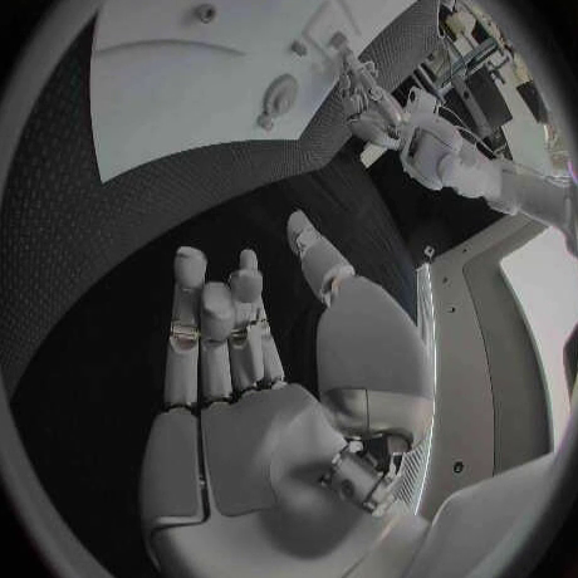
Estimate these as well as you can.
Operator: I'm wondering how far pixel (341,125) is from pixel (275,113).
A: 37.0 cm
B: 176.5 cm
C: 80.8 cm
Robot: A
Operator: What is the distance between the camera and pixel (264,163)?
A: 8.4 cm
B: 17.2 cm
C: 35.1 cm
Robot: C
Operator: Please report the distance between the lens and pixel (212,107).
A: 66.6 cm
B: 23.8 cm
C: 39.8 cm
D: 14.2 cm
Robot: D
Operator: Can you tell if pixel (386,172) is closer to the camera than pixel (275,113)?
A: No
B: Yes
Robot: A
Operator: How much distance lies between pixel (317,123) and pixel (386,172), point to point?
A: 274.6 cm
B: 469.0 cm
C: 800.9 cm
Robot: A
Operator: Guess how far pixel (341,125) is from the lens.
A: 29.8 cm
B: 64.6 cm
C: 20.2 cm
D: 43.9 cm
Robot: D
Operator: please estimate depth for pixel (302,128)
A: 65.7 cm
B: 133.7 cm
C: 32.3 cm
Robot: C
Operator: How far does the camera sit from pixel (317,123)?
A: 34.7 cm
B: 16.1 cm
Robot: A
